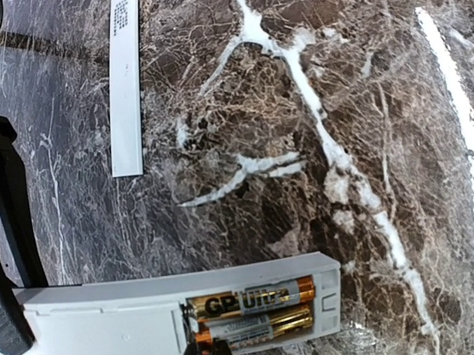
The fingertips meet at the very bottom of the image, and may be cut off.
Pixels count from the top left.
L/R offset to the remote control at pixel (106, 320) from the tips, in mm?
Left by 35 millimetres.
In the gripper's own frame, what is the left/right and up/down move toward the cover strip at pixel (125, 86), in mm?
Left by 52 millimetres, up by 82 millimetres.
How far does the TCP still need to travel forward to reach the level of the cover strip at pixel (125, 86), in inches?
Around 4.9 inches.
